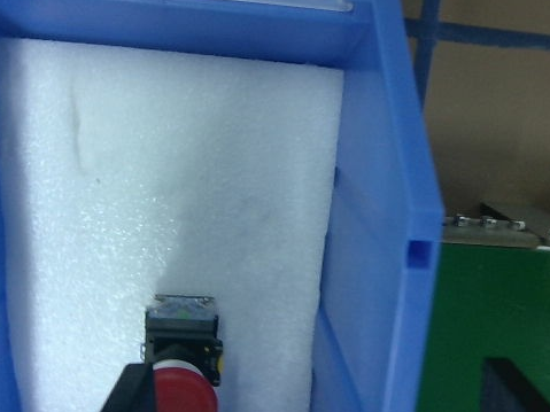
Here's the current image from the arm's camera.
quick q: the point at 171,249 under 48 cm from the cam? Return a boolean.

true

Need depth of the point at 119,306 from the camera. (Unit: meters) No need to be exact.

0.29 m

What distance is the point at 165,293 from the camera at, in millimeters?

288 mm

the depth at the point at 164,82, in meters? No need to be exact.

0.26 m

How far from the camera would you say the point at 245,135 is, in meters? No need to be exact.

0.27 m

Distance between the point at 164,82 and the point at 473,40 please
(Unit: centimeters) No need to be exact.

18 cm

